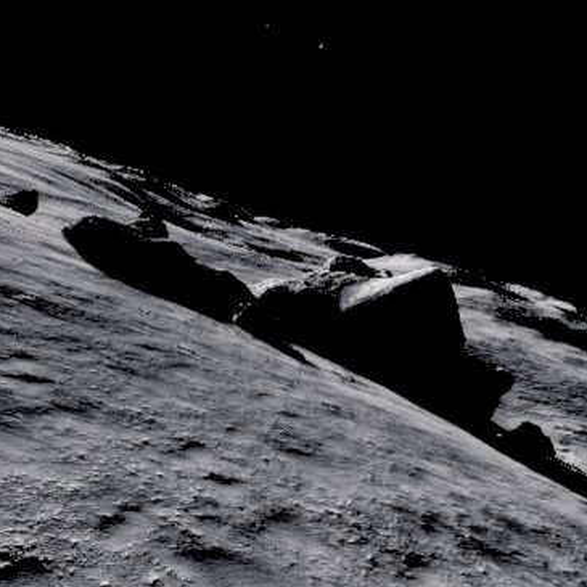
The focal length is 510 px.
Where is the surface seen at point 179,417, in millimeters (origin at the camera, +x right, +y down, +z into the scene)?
(-2302, 2515, 9996)

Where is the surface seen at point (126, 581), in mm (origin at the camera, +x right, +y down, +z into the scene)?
(-1888, 3258, 5481)

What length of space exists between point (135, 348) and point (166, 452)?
4.91 metres

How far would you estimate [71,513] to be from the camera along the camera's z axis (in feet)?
20.3

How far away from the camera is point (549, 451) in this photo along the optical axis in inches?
865

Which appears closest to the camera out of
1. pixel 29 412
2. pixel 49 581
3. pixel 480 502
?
pixel 49 581

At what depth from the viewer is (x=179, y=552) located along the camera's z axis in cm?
625

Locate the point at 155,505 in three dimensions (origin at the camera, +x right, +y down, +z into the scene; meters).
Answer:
(-1.97, 3.03, 6.98)

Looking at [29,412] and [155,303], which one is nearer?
[29,412]

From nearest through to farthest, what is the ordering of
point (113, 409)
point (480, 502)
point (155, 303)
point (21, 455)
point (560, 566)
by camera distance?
point (21, 455) < point (113, 409) < point (560, 566) < point (480, 502) < point (155, 303)

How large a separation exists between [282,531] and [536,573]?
5.07 metres

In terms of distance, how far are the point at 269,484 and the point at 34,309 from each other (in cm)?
809

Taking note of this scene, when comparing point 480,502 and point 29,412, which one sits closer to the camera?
point 29,412

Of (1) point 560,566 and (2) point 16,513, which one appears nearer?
(2) point 16,513

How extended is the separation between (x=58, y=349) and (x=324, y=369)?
10.7 meters

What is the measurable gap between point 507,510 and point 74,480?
9.56 meters

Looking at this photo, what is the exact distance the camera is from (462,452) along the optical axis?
1553cm

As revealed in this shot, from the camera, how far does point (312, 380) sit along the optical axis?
1631 centimetres

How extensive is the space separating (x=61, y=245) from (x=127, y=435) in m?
16.6

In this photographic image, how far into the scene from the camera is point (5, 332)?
10875 mm

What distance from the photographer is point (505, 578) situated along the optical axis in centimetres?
873

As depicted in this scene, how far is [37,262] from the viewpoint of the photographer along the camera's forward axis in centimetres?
1733

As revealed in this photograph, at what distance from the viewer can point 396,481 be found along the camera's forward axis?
10855 millimetres
